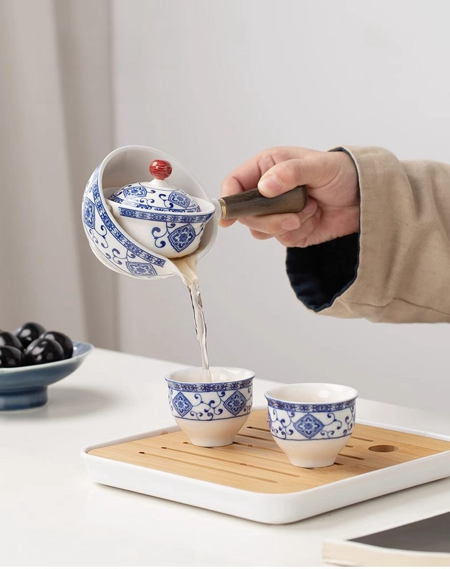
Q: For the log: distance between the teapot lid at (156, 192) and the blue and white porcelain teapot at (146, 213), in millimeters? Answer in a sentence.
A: Going straight from the teapot lid at (156, 192) to the blue and white porcelain teapot at (146, 213) covers 20 mm.
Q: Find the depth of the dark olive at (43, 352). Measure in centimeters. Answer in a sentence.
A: The dark olive at (43, 352) appears at a camera distance of 104.2 cm.
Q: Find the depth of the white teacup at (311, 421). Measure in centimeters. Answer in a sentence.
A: From where the picture was taken, the white teacup at (311, 421) is about 80.8 cm away.
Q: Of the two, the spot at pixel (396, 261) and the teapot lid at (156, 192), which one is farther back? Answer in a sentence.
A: Of the spot at pixel (396, 261) and the teapot lid at (156, 192), the camera is farther from the spot at pixel (396, 261).
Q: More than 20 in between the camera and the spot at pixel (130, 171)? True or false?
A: true
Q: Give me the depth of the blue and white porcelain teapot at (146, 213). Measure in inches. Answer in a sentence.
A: The blue and white porcelain teapot at (146, 213) has a depth from the camera of 33.7 in.
